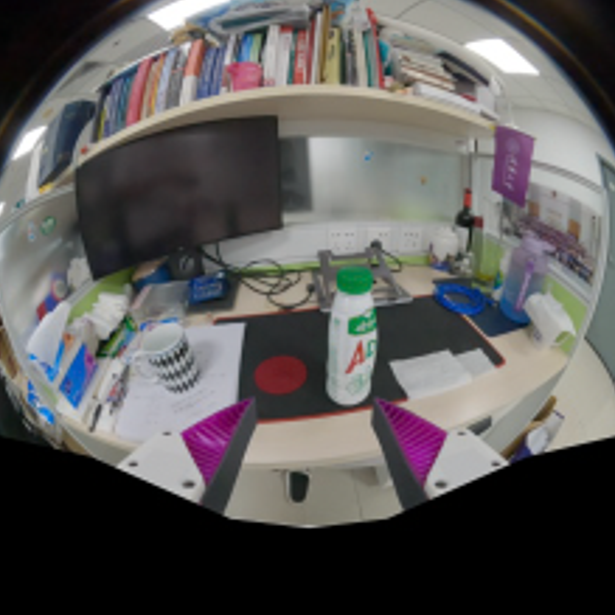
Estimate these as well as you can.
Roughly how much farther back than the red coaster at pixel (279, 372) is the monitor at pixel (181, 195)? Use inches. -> Estimated 3.3 inches.
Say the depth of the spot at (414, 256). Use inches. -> 30.2 inches or so.
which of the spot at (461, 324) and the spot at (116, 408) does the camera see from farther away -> The spot at (461, 324) is farther.
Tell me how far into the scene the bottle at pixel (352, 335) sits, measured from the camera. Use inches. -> 11.0 inches from the camera.
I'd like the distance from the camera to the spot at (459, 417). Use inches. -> That's 11.4 inches.
